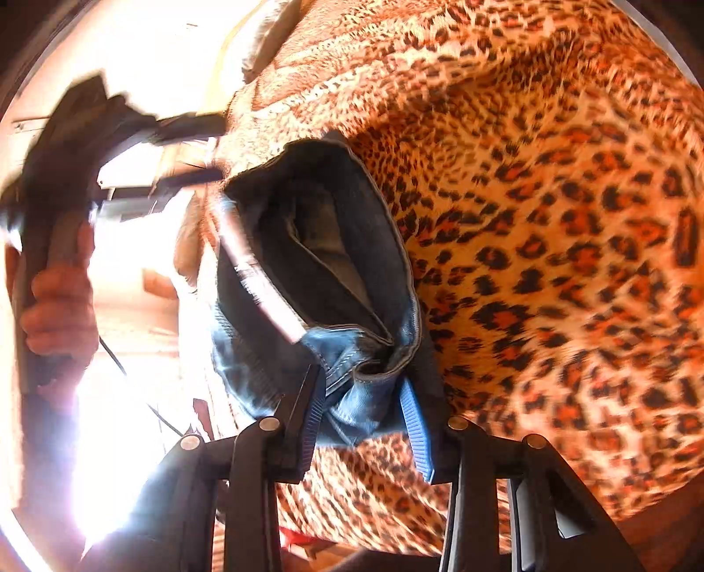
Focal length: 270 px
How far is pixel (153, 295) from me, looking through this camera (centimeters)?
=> about 223.5 cm
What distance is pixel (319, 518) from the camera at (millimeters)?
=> about 219 mm
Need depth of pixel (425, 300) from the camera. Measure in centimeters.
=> about 16.6 cm
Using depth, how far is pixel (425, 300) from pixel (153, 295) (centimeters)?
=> about 301.0 cm
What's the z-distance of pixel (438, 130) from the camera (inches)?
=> about 6.5 in
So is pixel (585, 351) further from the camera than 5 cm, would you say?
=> yes
